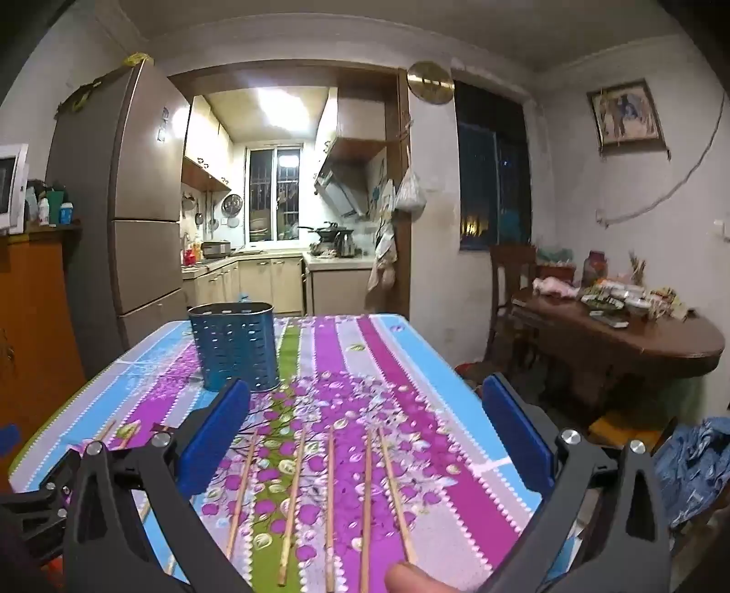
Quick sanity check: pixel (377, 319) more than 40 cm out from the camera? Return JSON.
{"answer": true}
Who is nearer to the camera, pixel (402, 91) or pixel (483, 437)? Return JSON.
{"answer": "pixel (483, 437)"}
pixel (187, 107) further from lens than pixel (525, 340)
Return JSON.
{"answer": false}
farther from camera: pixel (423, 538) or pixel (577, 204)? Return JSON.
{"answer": "pixel (577, 204)"}
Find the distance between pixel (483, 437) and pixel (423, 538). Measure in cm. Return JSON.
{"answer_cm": 18.0}
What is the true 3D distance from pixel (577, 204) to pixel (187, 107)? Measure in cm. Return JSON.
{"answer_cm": 270.8}
